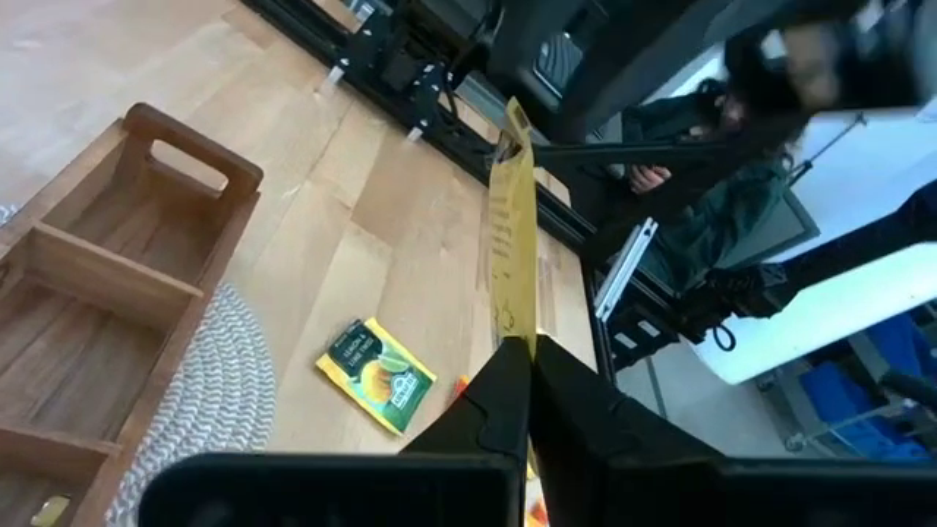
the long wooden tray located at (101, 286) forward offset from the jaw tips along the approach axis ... 10.3 centimeters
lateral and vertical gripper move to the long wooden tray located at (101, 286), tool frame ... left: 18.1 centimeters, then down: 2.6 centimeters
